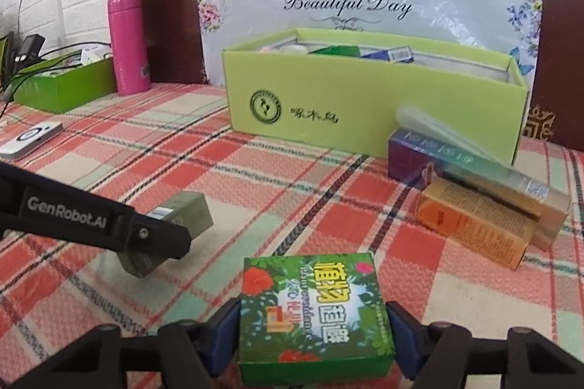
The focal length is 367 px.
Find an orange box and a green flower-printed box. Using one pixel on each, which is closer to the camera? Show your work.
Orange box: at (473, 219), depth ≈ 21.7 cm
Green flower-printed box: at (316, 317), depth ≈ 12.5 cm
Depths: 12.5 < 21.7
Answer: green flower-printed box
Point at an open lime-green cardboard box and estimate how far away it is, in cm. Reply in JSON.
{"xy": [370, 116], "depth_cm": 29.9}
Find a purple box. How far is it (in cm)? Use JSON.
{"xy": [415, 155], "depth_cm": 26.6}
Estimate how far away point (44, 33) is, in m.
0.734
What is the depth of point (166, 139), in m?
0.367
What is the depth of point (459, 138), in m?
0.256
